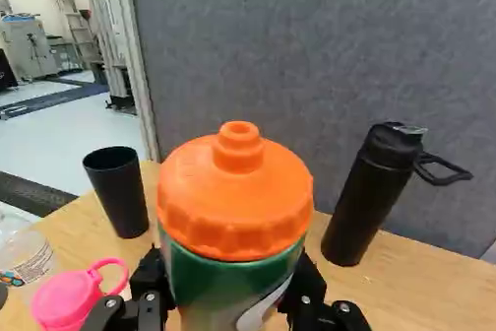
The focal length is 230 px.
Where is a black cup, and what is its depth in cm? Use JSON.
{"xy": [105, 170], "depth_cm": 37.5}
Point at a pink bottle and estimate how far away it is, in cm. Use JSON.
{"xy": [62, 303], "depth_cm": 19.6}
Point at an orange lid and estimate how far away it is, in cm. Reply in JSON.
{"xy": [234, 192], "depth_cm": 7.8}
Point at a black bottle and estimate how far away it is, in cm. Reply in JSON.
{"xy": [392, 153], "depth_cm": 29.7}
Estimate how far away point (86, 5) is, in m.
5.323
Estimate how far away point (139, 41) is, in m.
0.577
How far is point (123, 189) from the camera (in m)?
0.410
